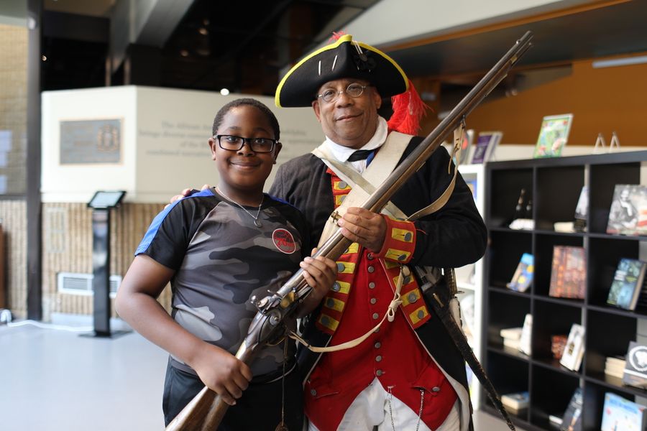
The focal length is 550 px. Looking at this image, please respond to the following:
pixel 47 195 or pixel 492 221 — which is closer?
pixel 492 221

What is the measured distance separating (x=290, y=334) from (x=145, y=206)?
4935 millimetres

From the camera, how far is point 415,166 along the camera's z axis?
1438 mm

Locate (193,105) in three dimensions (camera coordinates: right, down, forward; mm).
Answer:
(-1440, -1224, 6059)

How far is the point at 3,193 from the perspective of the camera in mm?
6242

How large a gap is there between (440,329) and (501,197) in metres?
2.38

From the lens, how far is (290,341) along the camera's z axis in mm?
1396

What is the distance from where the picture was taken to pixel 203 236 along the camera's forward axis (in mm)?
1297

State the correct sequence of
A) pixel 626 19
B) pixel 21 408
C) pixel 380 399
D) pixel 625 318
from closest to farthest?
1. pixel 380 399
2. pixel 625 318
3. pixel 21 408
4. pixel 626 19

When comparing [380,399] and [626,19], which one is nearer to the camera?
[380,399]

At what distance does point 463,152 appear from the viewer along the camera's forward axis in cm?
410

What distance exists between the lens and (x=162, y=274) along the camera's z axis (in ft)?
4.13

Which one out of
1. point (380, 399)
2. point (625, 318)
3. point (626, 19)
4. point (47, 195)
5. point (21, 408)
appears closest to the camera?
point (380, 399)

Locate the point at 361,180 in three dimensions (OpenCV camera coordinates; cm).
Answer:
(11, -10, 153)

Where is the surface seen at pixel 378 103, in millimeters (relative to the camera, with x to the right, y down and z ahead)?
(169, -343, 1674)

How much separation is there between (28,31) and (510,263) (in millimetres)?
5690

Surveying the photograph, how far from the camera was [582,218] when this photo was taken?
3162 mm

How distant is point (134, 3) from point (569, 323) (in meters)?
6.12

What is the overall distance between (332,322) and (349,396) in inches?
7.9

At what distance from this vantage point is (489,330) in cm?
367

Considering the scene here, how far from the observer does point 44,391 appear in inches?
154

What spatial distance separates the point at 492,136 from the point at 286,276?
296cm

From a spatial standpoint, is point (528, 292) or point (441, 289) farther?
point (528, 292)
